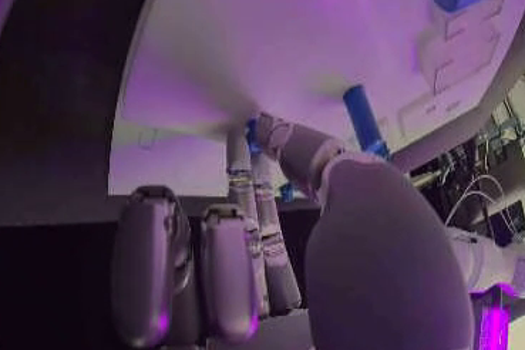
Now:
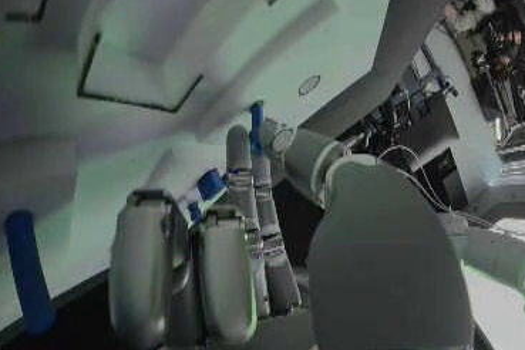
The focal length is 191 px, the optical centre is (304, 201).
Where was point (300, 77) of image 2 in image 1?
[450, 101]
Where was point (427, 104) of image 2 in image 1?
[504, 151]
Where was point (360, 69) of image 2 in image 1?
[471, 104]
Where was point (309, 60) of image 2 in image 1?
[458, 92]
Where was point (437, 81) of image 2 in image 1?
[514, 129]
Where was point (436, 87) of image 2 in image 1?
[513, 135]
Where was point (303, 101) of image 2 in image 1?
[440, 117]
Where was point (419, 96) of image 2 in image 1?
[497, 141]
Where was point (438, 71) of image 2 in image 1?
[516, 120]
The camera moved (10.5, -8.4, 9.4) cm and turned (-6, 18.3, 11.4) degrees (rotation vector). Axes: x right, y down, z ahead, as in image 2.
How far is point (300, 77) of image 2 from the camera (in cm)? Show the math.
Match in image 1: (450, 101)
Lens distortion: too large to triangulate
Depth by eye ≈ 14.2 cm
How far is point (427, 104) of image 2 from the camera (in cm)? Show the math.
Match in image 1: (504, 151)
Lens distortion: too large to triangulate
Depth by eye ≈ 118.0 cm
